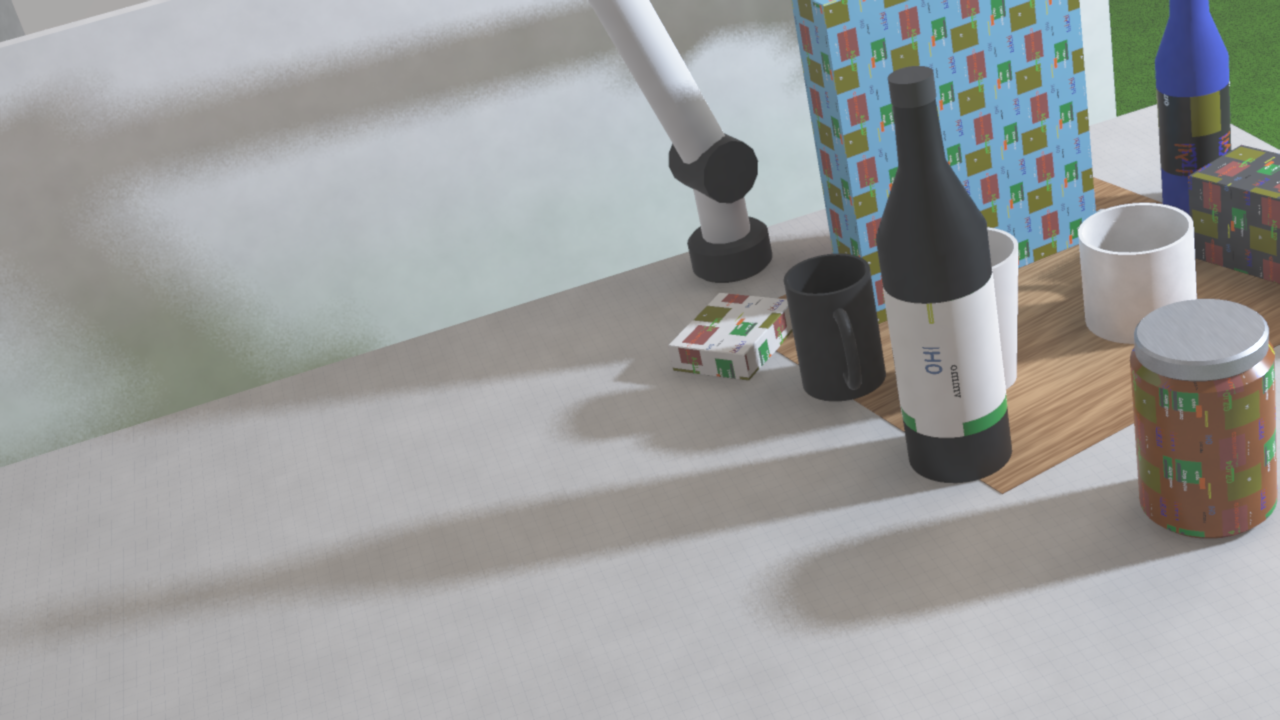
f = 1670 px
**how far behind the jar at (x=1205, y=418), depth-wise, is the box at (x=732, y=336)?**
My estimate is 0.36 m.

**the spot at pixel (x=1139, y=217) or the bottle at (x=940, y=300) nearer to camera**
That would be the bottle at (x=940, y=300).

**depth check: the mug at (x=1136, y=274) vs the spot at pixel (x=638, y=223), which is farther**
the spot at pixel (x=638, y=223)

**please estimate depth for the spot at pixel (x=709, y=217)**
Maybe 1.53 m.

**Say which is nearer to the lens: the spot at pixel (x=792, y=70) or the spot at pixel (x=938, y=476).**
The spot at pixel (x=938, y=476) is closer to the camera.

